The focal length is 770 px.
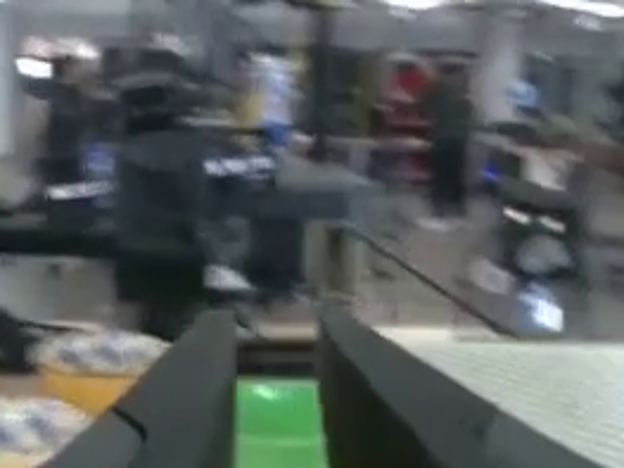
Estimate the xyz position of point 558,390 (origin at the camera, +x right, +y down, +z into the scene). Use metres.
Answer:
(0.124, 0.080, 0.418)

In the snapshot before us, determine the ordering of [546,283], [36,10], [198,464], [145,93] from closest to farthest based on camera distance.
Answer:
[198,464] < [145,93] < [36,10] < [546,283]

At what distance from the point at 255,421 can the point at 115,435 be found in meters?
0.577

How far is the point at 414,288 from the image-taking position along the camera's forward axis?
157.71 inches

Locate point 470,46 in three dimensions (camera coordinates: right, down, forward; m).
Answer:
(0.839, -1.014, 4.313)

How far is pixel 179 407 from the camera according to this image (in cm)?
7.5

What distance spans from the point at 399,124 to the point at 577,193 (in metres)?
1.067

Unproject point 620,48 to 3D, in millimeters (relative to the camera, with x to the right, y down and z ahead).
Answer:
(1658, -1014, 4462)

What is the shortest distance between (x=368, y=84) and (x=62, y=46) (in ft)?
5.326

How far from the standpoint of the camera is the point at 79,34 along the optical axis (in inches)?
144.69

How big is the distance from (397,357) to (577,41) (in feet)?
15.280

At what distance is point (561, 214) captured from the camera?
438.4 centimetres

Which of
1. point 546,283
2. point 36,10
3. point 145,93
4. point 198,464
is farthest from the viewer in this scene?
point 546,283

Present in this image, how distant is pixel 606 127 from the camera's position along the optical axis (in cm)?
450.7

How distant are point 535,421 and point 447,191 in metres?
4.080

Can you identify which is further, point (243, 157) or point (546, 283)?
point (546, 283)

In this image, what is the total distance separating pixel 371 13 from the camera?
4162 mm

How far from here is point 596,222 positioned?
4560 mm

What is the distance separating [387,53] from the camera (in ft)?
13.939

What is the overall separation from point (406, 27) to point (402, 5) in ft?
0.377

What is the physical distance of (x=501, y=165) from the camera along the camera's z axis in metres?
4.429

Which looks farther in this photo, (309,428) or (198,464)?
(309,428)
